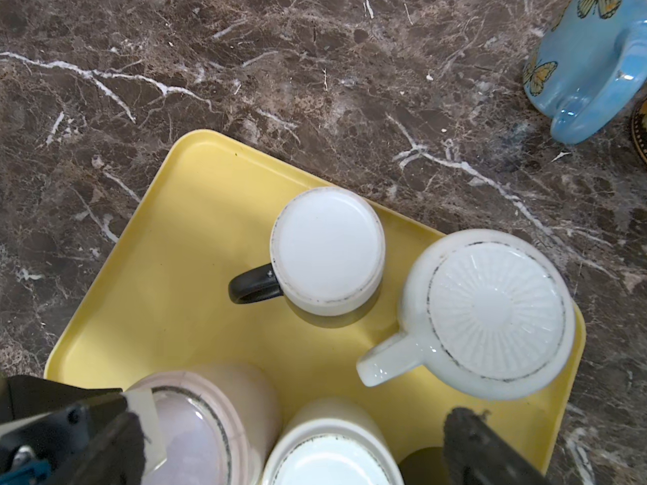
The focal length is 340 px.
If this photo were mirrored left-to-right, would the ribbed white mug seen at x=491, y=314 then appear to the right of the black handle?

no

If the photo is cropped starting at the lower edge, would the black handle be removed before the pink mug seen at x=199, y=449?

no

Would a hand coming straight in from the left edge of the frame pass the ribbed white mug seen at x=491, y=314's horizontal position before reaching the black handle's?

no

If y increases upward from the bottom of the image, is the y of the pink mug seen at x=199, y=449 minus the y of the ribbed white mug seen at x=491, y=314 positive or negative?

negative

